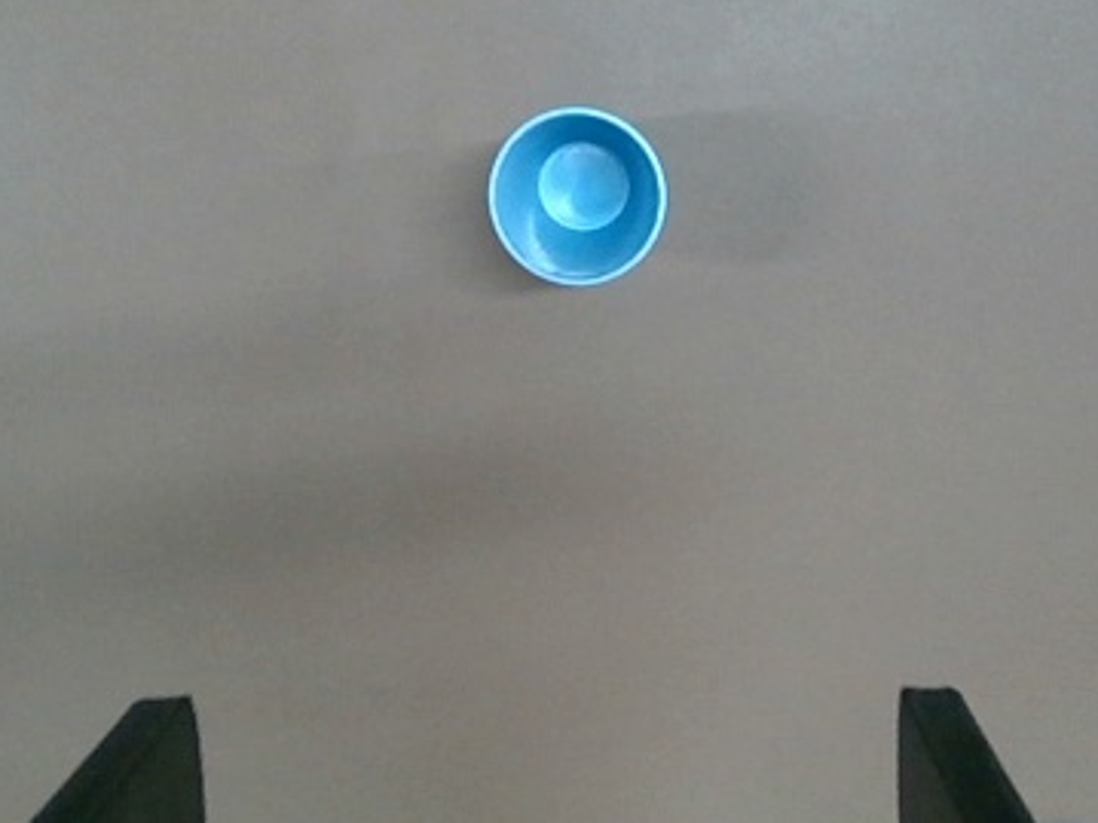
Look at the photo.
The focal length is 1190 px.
What's the z-distance of the cup from the camera (inches)? Answer: About 24.9 inches.
What's the cup's width (inches)? Answer: It's about 3.6 inches across.
